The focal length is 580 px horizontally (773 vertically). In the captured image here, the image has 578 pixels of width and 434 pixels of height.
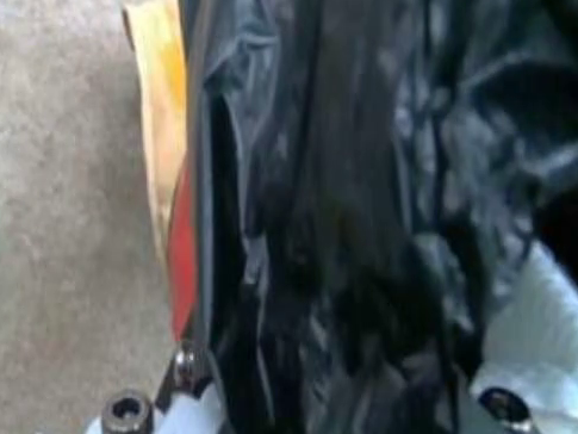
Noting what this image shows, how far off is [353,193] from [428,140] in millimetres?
11

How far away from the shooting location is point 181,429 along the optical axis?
92mm

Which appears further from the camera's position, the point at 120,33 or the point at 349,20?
the point at 120,33

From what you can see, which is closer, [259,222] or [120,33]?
[259,222]

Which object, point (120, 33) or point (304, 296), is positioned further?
point (120, 33)

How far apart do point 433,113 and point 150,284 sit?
34.6cm

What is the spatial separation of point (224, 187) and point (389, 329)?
0.03 meters

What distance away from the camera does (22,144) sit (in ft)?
1.33

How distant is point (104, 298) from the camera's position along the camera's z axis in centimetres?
38.2

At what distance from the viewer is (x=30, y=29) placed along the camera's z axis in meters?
0.46

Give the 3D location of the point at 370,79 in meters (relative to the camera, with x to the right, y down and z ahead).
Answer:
(0.010, -0.013, 0.078)

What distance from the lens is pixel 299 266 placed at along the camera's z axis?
86 mm

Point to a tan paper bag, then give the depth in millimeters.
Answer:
[161, 117], 381 millimeters

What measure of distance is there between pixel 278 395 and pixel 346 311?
15 millimetres

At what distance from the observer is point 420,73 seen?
77 millimetres

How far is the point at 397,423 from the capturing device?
0.273 ft

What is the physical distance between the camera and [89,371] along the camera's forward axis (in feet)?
1.17

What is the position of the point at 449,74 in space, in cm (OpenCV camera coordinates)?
(2.0, -1.4, 7.8)
